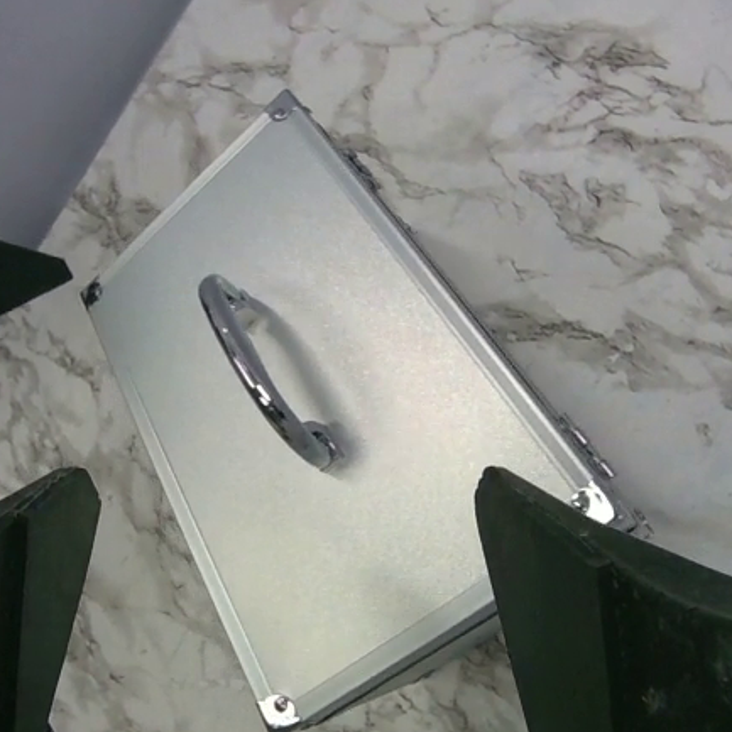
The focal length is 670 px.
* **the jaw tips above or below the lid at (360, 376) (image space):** below
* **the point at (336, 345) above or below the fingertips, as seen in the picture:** above
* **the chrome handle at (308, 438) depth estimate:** 251 mm
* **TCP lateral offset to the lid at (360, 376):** 28 mm right
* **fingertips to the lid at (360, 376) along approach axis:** 101 mm
